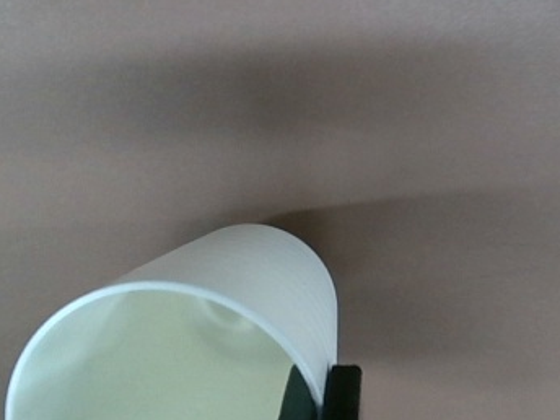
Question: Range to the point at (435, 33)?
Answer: Approximately 19.6 centimetres.

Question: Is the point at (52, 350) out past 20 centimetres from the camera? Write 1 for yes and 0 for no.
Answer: 0

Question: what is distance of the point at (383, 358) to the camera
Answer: Approximately 23.4 centimetres.

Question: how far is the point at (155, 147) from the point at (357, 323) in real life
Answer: Approximately 9.6 centimetres.

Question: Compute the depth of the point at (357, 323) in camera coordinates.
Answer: Approximately 23.2 centimetres.

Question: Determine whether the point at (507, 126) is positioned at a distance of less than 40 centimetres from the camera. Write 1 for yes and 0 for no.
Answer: 1

